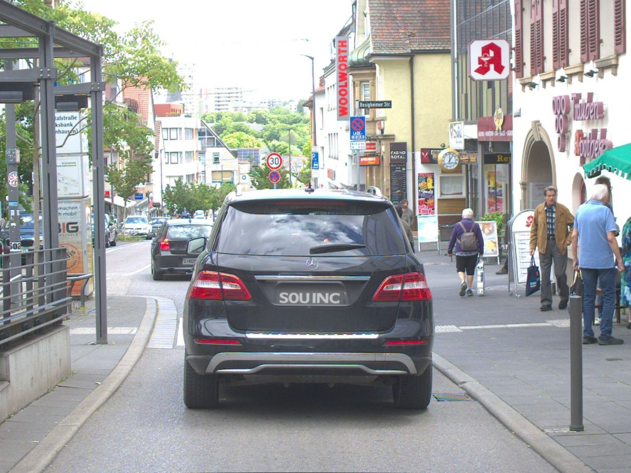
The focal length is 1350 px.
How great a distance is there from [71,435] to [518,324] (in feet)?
32.4

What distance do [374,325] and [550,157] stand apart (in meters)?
16.4

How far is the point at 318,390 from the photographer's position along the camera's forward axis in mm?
9871

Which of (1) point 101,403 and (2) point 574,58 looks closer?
(1) point 101,403

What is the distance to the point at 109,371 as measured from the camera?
1294 cm

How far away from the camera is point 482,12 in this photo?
1851 inches

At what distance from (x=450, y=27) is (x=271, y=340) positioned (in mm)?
45275

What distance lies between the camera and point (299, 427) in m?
9.86

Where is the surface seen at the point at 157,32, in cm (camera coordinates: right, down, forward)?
(-251, -322, 2137)

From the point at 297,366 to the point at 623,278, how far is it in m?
6.48

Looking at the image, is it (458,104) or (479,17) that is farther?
(458,104)

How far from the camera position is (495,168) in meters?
48.3

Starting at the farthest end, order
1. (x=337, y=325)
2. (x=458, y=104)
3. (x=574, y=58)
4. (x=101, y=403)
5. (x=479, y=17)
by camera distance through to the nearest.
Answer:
1. (x=458, y=104)
2. (x=479, y=17)
3. (x=574, y=58)
4. (x=101, y=403)
5. (x=337, y=325)

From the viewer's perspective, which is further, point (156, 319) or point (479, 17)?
point (479, 17)

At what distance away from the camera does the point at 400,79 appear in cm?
5291

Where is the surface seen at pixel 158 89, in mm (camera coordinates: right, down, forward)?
(-2390, -2219, 20521)

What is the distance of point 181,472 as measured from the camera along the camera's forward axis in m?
8.02

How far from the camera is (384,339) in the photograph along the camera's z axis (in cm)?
965

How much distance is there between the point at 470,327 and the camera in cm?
1785

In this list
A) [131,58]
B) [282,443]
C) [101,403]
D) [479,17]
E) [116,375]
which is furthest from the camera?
[479,17]

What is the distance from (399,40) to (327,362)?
146 ft

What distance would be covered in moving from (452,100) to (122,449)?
45.3m

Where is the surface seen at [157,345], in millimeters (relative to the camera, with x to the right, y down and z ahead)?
(-1865, 1276, 15928)
